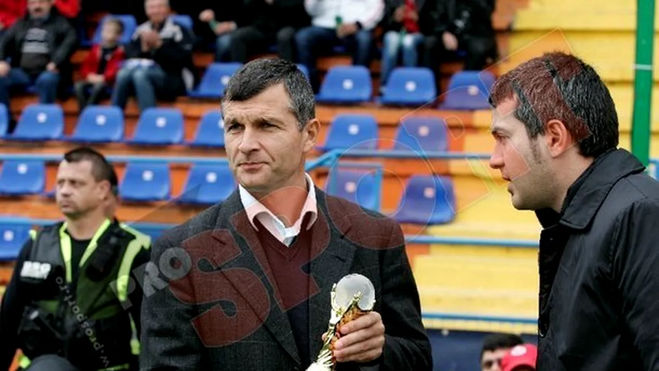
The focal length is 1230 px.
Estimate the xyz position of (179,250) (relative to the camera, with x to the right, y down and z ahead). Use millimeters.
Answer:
(-364, 157, 2990)

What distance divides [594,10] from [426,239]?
3.66 metres

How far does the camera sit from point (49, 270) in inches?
194

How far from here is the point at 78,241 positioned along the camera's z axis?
16.6 feet

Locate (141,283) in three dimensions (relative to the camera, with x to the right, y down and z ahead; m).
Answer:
(-0.71, 0.37, 4.66)

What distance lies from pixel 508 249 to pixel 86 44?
6209mm

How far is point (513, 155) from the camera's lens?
2697 millimetres

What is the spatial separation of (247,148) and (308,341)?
0.49 meters

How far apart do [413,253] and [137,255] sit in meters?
2.56

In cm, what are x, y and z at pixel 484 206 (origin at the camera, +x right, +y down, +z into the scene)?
(95, 13, 754)

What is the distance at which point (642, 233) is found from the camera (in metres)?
2.44

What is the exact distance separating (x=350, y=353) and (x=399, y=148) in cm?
233

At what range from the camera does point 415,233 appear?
5.69 meters

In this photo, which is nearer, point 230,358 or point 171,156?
point 230,358

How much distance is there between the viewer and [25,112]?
35.3ft

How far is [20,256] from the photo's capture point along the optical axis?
5.05 meters

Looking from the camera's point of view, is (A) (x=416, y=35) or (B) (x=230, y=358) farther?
(A) (x=416, y=35)

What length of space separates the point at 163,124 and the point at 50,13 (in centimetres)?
204

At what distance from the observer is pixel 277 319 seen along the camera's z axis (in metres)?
2.94

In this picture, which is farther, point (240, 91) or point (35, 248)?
point (35, 248)

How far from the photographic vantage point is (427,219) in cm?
420

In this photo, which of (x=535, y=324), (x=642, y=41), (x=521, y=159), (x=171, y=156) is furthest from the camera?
(x=171, y=156)

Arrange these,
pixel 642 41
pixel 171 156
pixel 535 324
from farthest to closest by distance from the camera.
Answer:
pixel 171 156
pixel 535 324
pixel 642 41
